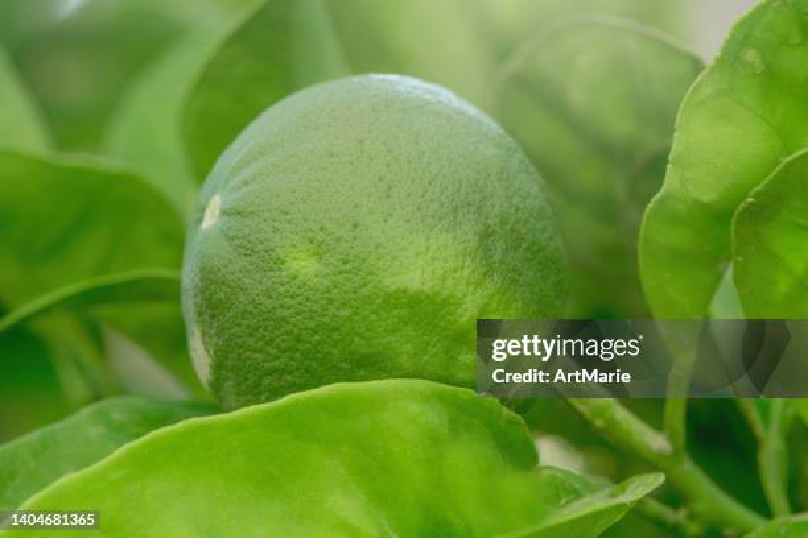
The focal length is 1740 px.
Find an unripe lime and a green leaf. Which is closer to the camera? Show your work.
Unripe lime: at (365, 241), depth ≈ 24.8 cm
Green leaf: at (597, 143), depth ≈ 30.7 cm
Comparison: 24.8 < 30.7
Answer: unripe lime
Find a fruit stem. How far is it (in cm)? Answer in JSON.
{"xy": [668, 462], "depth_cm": 27.7}
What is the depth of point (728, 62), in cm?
24.2
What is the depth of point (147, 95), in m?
0.39
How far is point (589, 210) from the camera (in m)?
0.31
